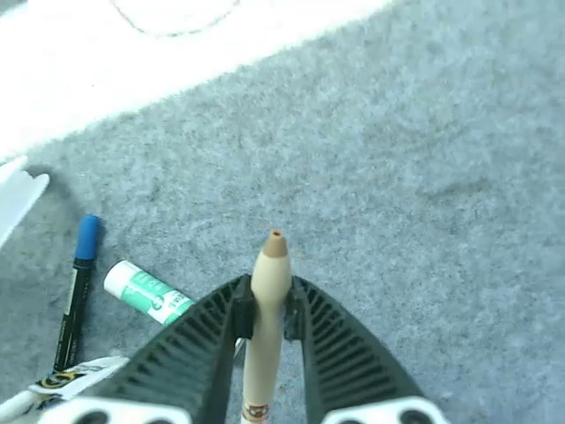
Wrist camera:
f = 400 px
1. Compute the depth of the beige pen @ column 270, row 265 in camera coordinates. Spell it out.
eleven centimetres
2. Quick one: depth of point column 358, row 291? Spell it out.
twenty-one centimetres
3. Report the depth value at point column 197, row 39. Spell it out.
twenty-two centimetres
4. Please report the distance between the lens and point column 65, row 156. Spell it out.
twenty-four centimetres
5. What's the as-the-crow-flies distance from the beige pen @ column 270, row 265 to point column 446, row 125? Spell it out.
thirteen centimetres
